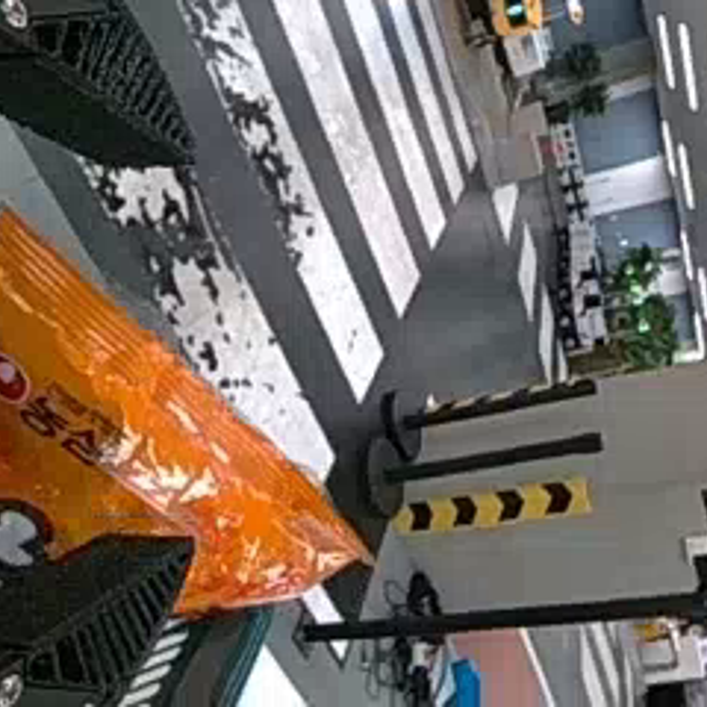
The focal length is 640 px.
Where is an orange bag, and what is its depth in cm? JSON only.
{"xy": [101, 437], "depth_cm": 17.9}
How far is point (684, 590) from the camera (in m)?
2.515
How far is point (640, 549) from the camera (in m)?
2.467
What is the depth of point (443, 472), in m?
2.442
